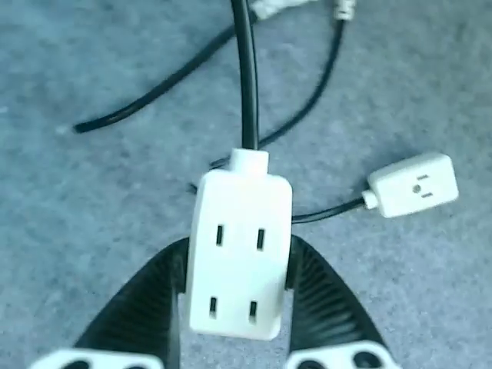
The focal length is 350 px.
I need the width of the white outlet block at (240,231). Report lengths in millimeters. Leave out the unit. 33
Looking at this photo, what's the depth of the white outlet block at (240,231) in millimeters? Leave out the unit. 115
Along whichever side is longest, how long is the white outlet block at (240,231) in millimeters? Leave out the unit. 62
